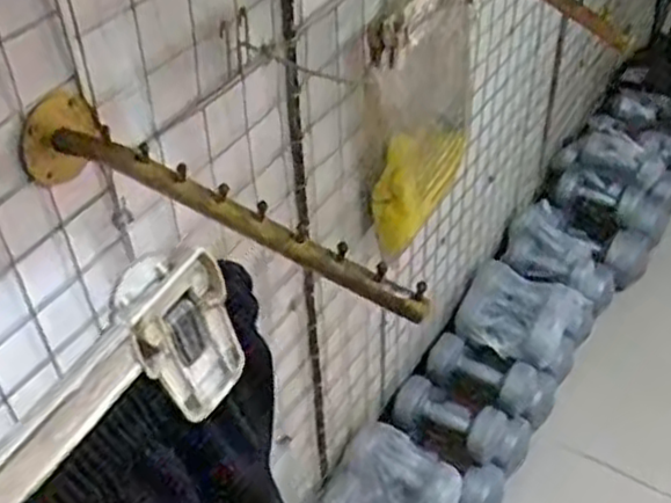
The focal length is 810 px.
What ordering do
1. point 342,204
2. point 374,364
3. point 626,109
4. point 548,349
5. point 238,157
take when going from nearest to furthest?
point 238,157, point 342,204, point 374,364, point 548,349, point 626,109

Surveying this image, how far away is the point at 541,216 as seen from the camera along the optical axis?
1778 millimetres

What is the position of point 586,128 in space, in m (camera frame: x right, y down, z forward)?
(0.647, -0.317, 2.061)

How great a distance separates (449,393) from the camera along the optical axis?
1468 mm

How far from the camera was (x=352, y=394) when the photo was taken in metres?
1.288

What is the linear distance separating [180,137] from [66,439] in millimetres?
495

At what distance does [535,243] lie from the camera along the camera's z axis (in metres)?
1.750

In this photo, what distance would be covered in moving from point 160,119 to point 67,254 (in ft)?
0.434

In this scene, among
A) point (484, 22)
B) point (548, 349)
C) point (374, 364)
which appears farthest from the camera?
point (548, 349)

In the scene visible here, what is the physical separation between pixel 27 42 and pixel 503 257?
4.223 ft

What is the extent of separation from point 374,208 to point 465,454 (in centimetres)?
56.2

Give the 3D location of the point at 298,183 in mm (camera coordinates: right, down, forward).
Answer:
(-42, -77, 921)

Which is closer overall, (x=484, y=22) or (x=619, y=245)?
(x=484, y=22)

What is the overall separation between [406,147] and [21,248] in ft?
1.828

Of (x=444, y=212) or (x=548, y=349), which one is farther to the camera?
(x=548, y=349)

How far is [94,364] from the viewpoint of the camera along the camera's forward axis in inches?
9.21

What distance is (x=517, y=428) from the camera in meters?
1.464

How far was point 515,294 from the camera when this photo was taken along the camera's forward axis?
163.5 centimetres

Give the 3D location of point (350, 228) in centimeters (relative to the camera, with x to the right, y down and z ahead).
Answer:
(1.9, -2.9, 103.4)

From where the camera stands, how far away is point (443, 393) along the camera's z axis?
1.459 meters

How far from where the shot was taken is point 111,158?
0.561 meters

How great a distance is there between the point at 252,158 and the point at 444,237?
2.312 ft

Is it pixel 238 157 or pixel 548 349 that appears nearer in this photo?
pixel 238 157
